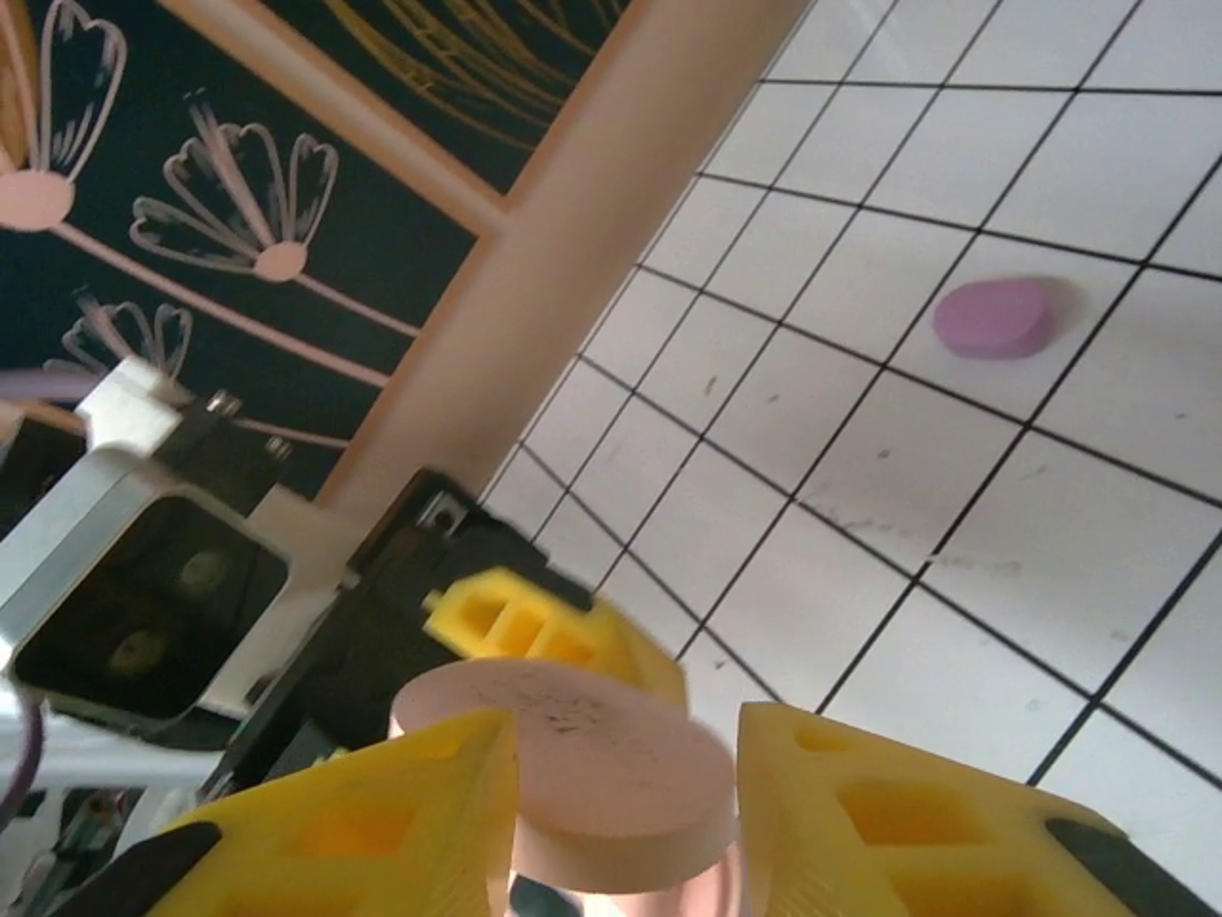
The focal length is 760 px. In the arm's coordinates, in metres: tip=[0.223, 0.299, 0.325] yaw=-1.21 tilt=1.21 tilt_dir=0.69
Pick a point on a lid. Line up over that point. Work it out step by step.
Lid: pixel (575, 755)
Spot straight below the gripper: (676, 760)
Gap right in the picture: about -0.012 m
Gap up in the picture: about 0.001 m
Picture right, in the arm's axes = (cos(yaw), sin(yaw)) = (cos(-1.21), sin(-1.21)) = (0.353, -0.936)
Picture up, in the arm's axes = (-sin(yaw), cos(yaw)) = (0.936, 0.353)
Move = gap right * picture right + gap up * picture up = -0.012 * (0.353, -0.936) + 0.001 * (0.936, 0.353) = (-0.003, 0.012) m
Target = tip + move = (0.223, 0.299) + (-0.003, 0.012) = (0.220, 0.311) m
Length of the move = sqrt((-0.003)^2 + 0.012^2) = 0.012 m
Lined up to begin with (within 0.02 m)? 0.012 < 0.02, so yes
